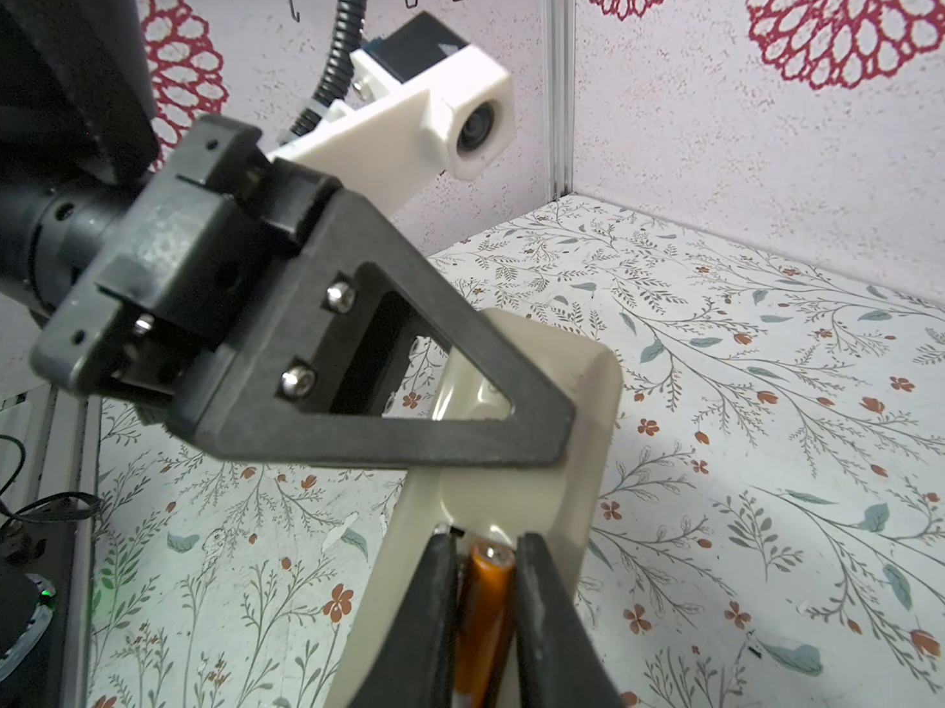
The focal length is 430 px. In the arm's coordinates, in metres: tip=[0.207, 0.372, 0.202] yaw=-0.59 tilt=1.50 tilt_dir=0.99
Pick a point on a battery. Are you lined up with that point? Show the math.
Battery: pixel (485, 631)
Spot straight below the gripper: (482, 558)
Gap right in the image ≈ 0.000 m
Gap up in the image ≈ -0.013 m
Image right, in the arm's axes = (cos(yaw), sin(yaw)) = (cos(-0.59), sin(-0.59)) = (0.831, -0.556)
Image up, in the arm's axes = (-sin(yaw), cos(yaw)) = (0.556, 0.831)
Move = gap right · image right + gap up · image up = 0.000 · (0.831, -0.556) + (-0.013) · (0.556, 0.831) = (-0.007, -0.011) m
Target = tip + move = (0.207, 0.372) + (-0.007, -0.011) = (0.200, 0.361) m
Distance to move = √((-0.007)² + (-0.011)²) = 0.013 m
Lined up (within 0.02 m)? 0.013 < 0.02, so yes
